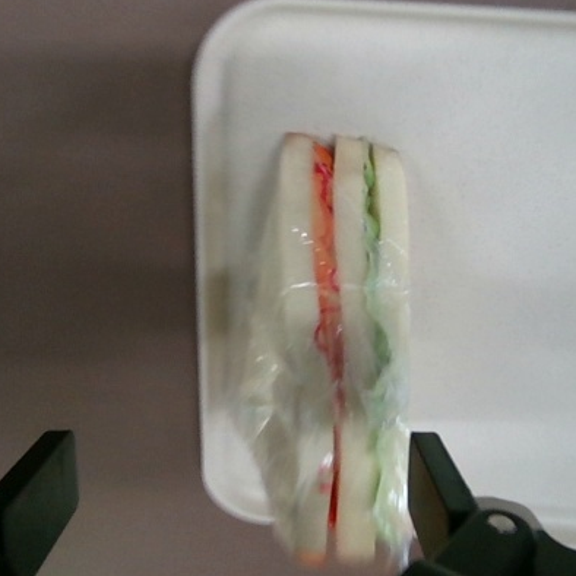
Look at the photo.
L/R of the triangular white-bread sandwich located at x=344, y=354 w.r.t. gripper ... right
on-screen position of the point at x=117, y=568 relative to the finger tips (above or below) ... below
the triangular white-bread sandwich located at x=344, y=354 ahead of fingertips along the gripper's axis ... 3.3 cm
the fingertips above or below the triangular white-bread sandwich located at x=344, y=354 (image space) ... below
